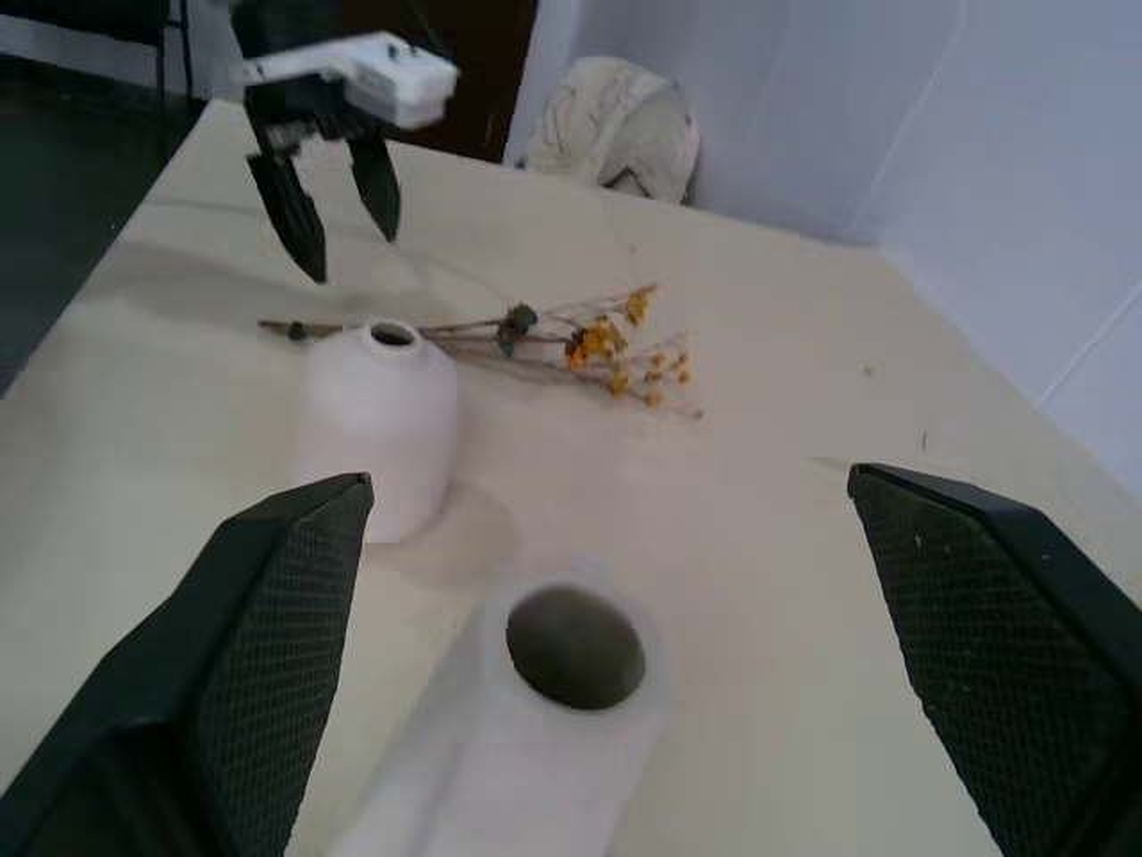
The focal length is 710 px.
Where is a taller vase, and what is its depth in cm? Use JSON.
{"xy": [537, 716], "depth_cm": 13.3}
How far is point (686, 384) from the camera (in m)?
0.510
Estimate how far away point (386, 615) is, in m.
0.299
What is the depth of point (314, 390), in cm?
28.5
